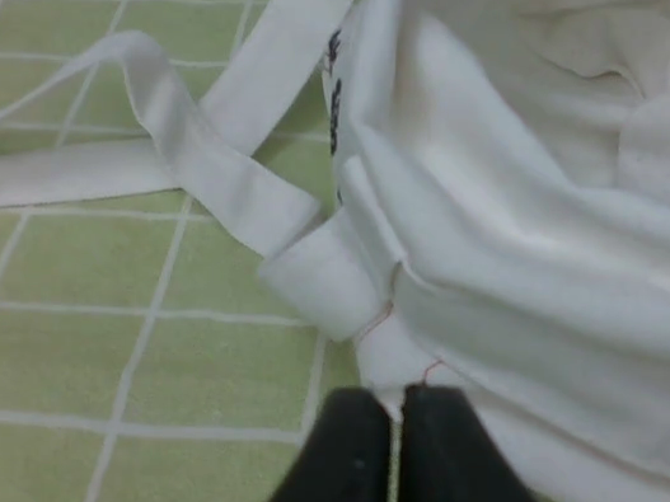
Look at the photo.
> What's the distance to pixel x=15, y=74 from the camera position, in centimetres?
Approximately 39.0 cm
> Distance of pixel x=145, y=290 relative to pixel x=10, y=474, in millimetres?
Approximately 62 mm
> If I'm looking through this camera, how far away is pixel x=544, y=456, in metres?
Approximately 0.236 m
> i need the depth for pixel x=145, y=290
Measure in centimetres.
Approximately 31.3 cm
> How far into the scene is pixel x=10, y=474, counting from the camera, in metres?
Approximately 0.272 m
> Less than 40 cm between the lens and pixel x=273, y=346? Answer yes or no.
Yes
